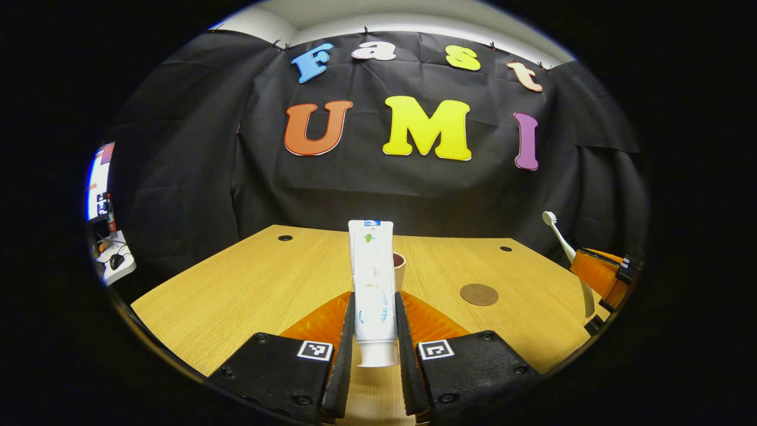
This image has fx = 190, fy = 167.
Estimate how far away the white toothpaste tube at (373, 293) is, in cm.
13.0
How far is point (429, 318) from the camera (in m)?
0.097
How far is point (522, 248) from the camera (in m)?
0.589
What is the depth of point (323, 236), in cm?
64.1
